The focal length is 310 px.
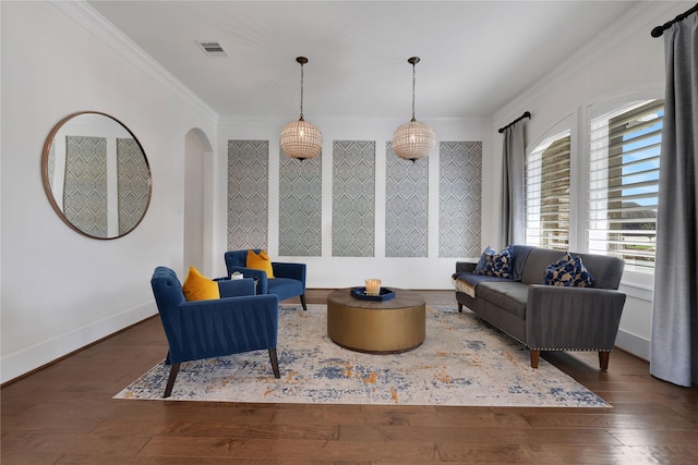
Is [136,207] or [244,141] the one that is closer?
[136,207]

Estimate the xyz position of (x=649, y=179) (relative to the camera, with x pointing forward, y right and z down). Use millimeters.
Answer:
(2830, 2707, -481)

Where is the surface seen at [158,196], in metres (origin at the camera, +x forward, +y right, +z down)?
(4.07, -2.46, -0.47)

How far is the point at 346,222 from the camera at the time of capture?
5734 millimetres

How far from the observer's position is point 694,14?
2334 mm

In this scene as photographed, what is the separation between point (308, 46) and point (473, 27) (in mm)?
1687

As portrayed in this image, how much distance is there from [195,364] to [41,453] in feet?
3.48

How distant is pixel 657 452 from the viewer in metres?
1.65

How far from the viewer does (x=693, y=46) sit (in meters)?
2.32

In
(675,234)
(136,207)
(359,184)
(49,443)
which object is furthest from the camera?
(359,184)

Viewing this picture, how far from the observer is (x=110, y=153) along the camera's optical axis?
3.21m

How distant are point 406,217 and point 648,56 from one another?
141 inches

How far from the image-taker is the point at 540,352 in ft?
9.25

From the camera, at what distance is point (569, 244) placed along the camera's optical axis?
3779 millimetres

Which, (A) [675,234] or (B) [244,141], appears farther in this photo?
(B) [244,141]

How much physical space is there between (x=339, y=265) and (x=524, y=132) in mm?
3659

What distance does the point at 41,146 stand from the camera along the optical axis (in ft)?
8.37

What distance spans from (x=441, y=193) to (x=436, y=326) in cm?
283

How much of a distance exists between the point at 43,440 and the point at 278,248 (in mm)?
4167

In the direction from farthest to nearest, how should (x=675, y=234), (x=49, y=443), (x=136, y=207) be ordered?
(x=136, y=207), (x=675, y=234), (x=49, y=443)

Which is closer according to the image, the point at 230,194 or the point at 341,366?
the point at 341,366

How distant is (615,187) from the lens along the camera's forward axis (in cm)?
318

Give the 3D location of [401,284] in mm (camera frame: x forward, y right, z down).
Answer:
(5746, 968, 958)
